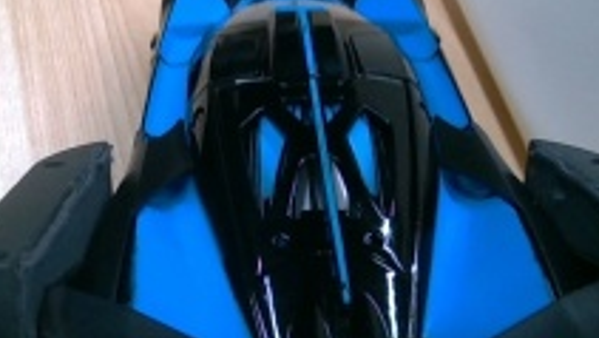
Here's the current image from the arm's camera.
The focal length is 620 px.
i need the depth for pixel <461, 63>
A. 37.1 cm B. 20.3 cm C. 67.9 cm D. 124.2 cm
B

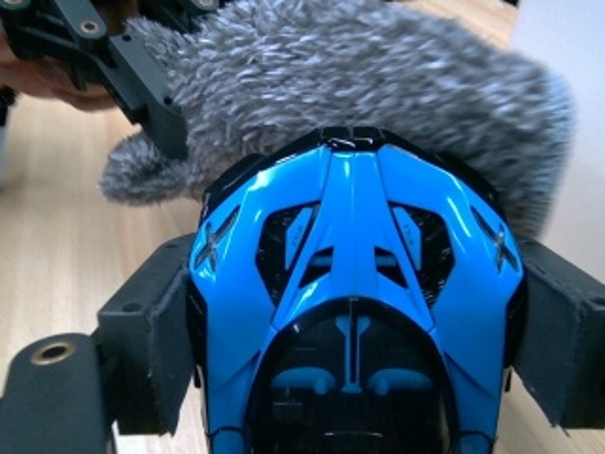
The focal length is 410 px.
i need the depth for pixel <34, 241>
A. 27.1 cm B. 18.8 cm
A

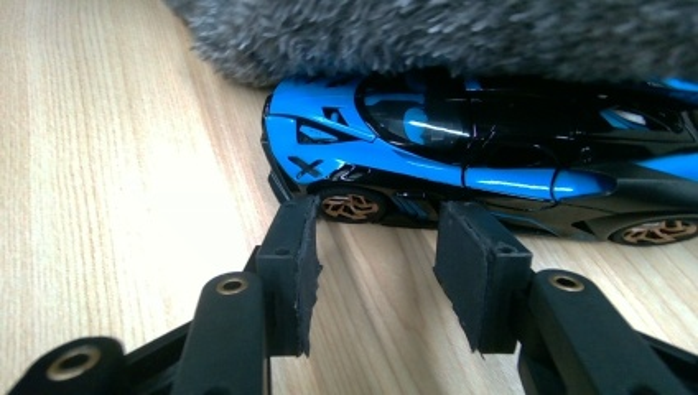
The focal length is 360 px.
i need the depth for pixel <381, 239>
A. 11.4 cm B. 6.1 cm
A

